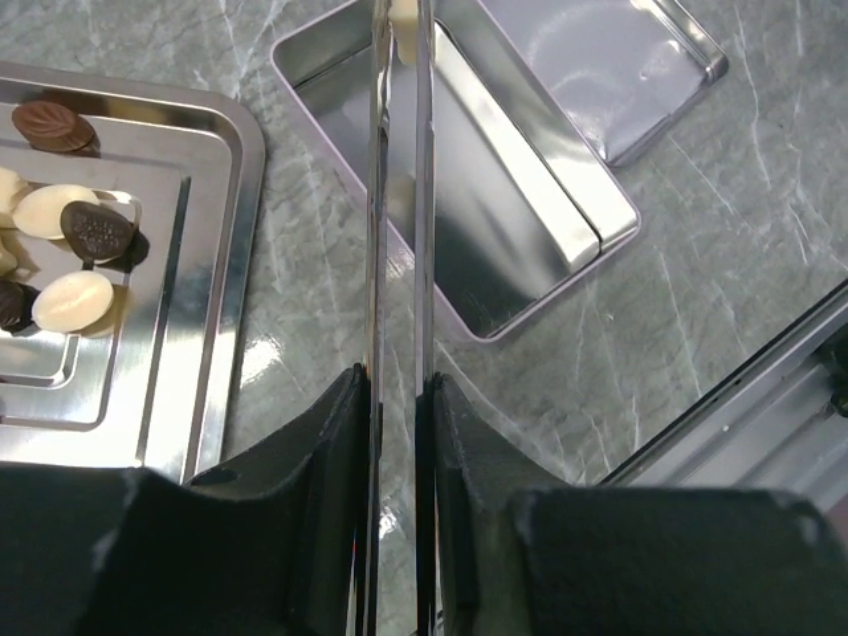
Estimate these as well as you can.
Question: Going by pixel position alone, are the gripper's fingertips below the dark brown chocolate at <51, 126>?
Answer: Yes.

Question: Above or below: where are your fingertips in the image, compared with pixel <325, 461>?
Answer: The fingertips appear above pixel <325, 461> in the image.

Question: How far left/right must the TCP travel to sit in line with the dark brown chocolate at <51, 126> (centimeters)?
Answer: Best guess: 19.7cm to the left.

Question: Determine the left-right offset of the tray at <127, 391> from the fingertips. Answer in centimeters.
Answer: It's 15.4cm to the left.

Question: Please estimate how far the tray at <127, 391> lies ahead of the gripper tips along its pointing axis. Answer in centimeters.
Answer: About 6.4cm along the axis.

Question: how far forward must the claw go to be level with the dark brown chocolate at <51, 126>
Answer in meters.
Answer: Still 0.173m.

